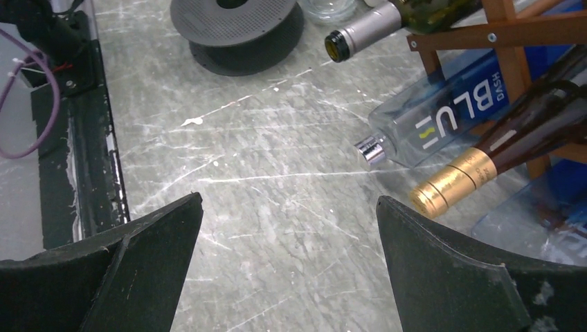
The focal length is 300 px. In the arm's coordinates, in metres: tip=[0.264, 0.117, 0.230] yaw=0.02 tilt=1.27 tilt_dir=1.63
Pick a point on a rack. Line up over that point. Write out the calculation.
Rack: pixel (514, 30)
Where the gripper would land: (318, 253)
Offset right in the image ≈ 0.171 m
Offset up in the image ≈ 0.149 m
Image right, in the arm's axes = (cos(yaw), sin(yaw)) = (cos(0.02), sin(0.02)) = (1.000, 0.020)
Image up, in the arm's axes = (-sin(yaw), cos(yaw)) = (-0.020, 1.000)
Move = offset right × image right + offset up × image up = 0.171 × (1.000, 0.020) + 0.149 × (-0.020, 1.000) = (0.168, 0.152) m
Goal = tip + move = (0.264, 0.117) + (0.168, 0.152) = (0.432, 0.269) m
Length of the move = √(0.168² + 0.152²) = 0.227 m
Lined up before moving (within 0.02 m)? 0.227 ≥ 0.02, so no
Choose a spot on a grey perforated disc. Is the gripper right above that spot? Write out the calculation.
Grey perforated disc: pixel (212, 25)
Where the gripper would land: (318, 253)
Offset right in the image ≈ -0.141 m
Offset up in the image ≈ 0.308 m
Image right, in the arm's axes = (cos(yaw), sin(yaw)) = (cos(0.02), sin(0.02)) = (1.000, 0.020)
Image up, in the arm's axes = (-sin(yaw), cos(yaw)) = (-0.020, 1.000)
Move = offset right × image right + offset up × image up = -0.141 × (1.000, 0.020) + 0.308 × (-0.020, 1.000) = (-0.147, 0.305) m
Goal = tip + move = (0.264, 0.117) + (-0.147, 0.305) = (0.117, 0.422) m
Length of the move = √((-0.147)² + 0.305²) = 0.339 m
Lined up (within 0.02 m)? 0.339 ≥ 0.02, so no
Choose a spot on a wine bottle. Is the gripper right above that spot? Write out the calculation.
Wine bottle: pixel (543, 124)
Where the gripper would land: (318, 253)
Offset right in the image ≈ 0.182 m
Offset up in the image ≈ 0.075 m
Image right, in the arm's axes = (cos(yaw), sin(yaw)) = (cos(0.02), sin(0.02)) = (1.000, 0.020)
Image up, in the arm's axes = (-sin(yaw), cos(yaw)) = (-0.020, 1.000)
Move = offset right × image right + offset up × image up = 0.182 × (1.000, 0.020) + 0.075 × (-0.020, 1.000) = (0.180, 0.079) m
Goal = tip + move = (0.264, 0.117) + (0.180, 0.079) = (0.444, 0.196) m
Length of the move = √(0.180² + 0.079²) = 0.197 m
Lined up (within 0.02 m)? 0.197 ≥ 0.02, so no
